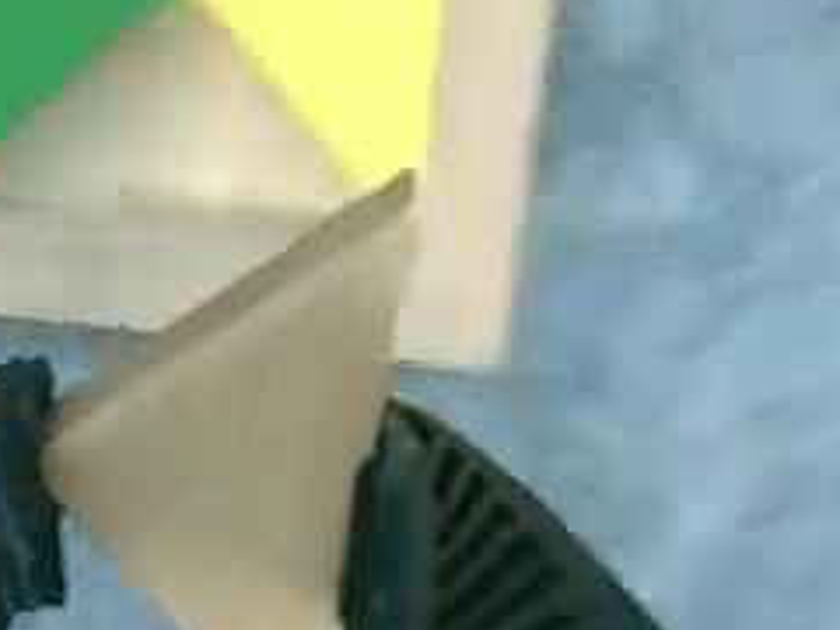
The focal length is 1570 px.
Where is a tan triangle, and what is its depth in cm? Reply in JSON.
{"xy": [211, 453], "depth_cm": 11.5}
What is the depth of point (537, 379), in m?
0.164
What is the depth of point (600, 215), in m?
0.159
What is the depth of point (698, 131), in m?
0.156
